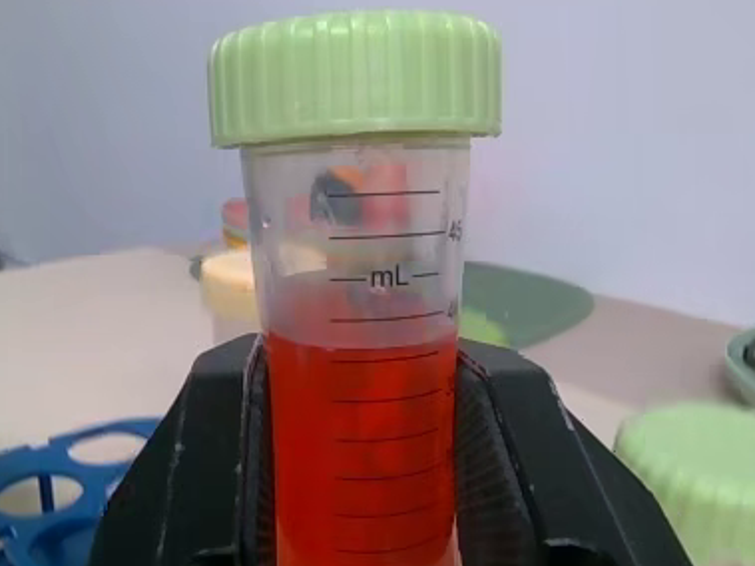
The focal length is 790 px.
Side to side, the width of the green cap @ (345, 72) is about 1.1 centimeters.
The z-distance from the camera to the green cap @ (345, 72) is 7.4 centimeters.
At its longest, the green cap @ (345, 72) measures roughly 3.0 centimeters.
